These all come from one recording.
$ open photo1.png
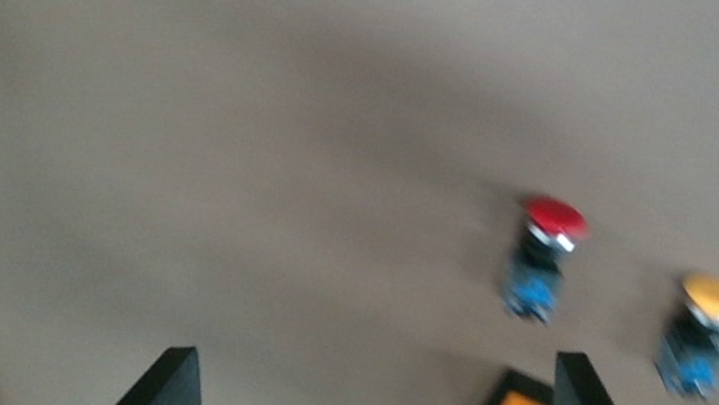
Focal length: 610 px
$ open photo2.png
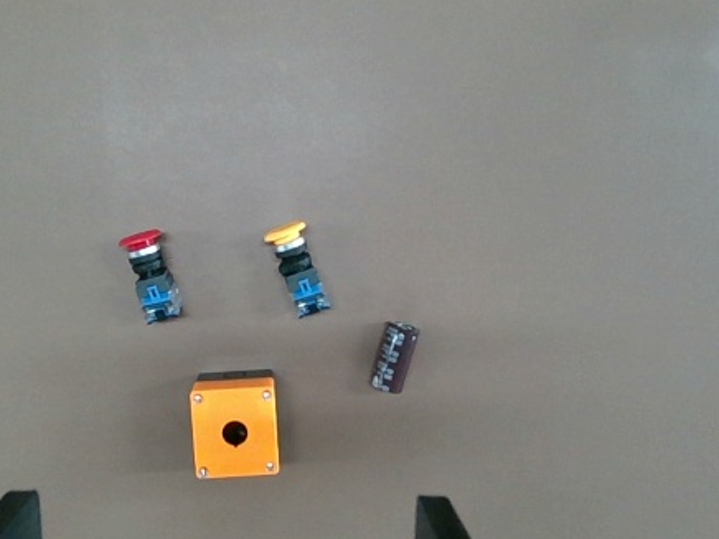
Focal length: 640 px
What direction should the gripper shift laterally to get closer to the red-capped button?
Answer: left
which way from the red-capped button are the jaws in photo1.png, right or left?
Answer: left
